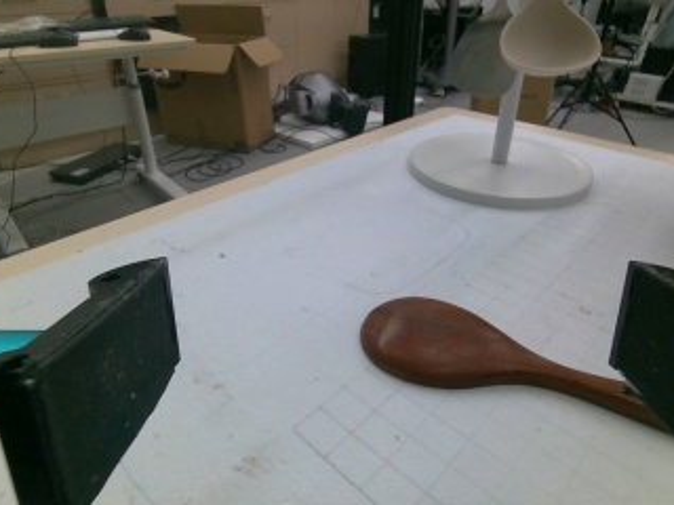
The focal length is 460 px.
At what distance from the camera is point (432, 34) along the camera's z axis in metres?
3.75

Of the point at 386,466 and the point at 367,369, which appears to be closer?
the point at 386,466

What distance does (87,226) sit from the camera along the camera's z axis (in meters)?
1.73

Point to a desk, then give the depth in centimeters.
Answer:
(28,49), 127.1 centimeters

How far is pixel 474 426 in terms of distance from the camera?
0.791ft

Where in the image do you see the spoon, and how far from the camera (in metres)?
(468, 350), 0.270 metres

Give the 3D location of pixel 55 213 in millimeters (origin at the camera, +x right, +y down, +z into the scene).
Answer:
(-1106, -153, 1814)

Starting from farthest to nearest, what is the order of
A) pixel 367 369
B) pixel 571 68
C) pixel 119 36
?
pixel 119 36
pixel 571 68
pixel 367 369

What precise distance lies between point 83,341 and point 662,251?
17.97 inches

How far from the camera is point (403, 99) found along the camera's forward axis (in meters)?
1.58

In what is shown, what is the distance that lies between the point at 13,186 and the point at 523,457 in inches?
93.20

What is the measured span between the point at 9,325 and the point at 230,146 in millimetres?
2174

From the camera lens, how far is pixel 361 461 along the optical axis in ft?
0.74

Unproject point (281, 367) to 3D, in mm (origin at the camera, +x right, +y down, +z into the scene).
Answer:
(-34, 70, 279)

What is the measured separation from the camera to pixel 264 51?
7.112 feet

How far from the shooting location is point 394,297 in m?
0.34

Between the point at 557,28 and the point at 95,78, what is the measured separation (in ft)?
7.11

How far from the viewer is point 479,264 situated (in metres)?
0.37

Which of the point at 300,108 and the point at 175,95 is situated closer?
the point at 175,95
